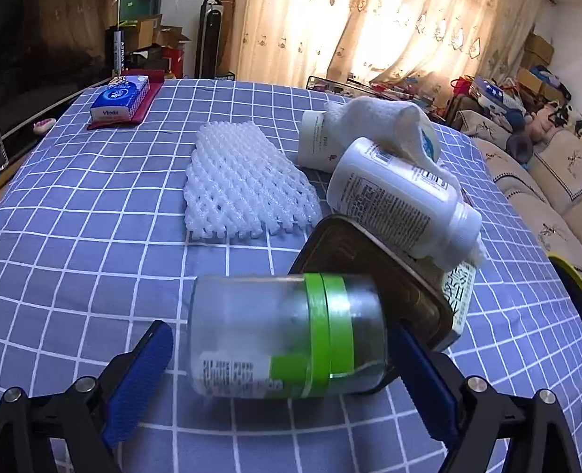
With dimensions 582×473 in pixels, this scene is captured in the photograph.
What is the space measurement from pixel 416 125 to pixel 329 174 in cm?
13.0

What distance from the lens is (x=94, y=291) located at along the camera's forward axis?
0.13 metres

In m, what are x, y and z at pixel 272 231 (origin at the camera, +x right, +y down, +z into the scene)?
(-0.012, -0.003, 0.189)

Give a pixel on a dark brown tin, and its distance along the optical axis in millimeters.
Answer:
[378, 263], 106 millimeters

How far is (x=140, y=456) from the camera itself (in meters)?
0.08

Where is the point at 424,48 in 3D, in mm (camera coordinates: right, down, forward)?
(1271, -1779, 2084)

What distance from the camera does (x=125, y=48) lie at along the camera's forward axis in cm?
135.0

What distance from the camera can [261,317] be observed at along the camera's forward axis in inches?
3.64

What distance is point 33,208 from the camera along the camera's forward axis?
160 millimetres

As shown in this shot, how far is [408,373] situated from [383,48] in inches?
114.49

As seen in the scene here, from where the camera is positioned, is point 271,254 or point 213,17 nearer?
point 271,254

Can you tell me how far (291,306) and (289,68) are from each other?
285.3cm

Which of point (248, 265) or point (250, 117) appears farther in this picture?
point (250, 117)

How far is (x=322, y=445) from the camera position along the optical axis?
0.343ft

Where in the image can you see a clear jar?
(287, 338)

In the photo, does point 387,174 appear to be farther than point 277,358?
Yes

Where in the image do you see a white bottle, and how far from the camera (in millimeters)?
(402, 202), 133 millimeters

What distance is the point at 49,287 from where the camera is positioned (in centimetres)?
12.4

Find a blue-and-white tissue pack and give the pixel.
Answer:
[121, 98]

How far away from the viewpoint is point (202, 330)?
9.0cm

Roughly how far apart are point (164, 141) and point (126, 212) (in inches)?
4.37
